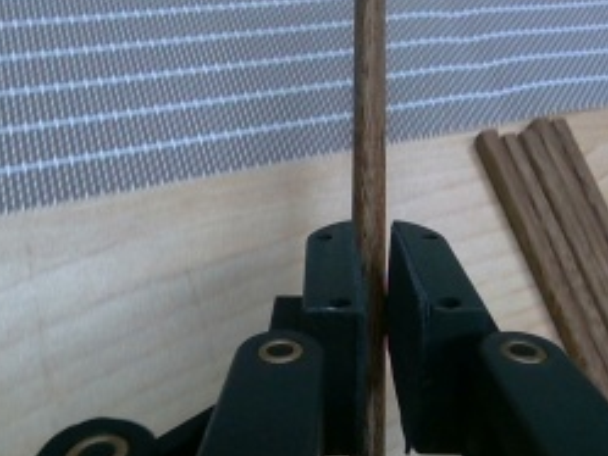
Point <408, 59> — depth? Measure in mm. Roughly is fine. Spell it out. one hundred eighty-six millimetres
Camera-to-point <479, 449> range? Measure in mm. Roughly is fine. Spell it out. seventy-one millimetres
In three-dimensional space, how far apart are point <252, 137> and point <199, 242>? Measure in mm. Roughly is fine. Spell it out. thirty-eight millimetres
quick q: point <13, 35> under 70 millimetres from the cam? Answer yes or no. no
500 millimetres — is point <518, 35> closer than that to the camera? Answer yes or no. yes
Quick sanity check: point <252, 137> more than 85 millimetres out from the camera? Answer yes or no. yes
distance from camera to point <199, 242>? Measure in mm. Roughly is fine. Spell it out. one hundred forty-three millimetres
